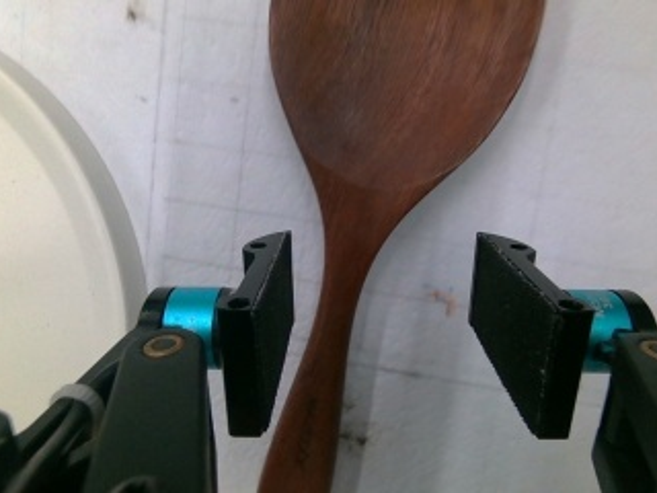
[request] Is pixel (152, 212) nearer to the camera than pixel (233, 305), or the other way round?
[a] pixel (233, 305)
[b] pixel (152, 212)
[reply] a
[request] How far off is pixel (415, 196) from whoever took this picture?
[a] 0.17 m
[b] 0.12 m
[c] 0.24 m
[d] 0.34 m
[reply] b
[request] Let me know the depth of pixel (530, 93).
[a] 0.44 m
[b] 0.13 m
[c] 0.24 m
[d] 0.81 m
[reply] b
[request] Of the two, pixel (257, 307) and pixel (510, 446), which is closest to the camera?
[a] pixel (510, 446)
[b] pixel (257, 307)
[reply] b
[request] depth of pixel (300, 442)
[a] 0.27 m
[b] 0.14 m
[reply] b
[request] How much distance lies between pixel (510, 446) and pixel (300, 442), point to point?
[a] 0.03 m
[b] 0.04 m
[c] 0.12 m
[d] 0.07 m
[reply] d
